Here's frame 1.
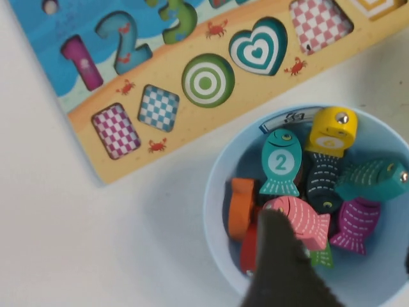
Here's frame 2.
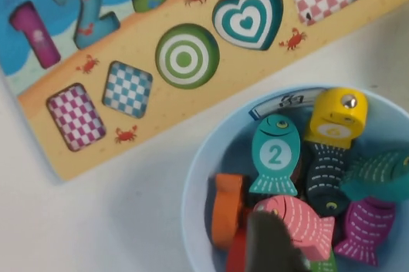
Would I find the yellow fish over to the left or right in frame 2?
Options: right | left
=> right
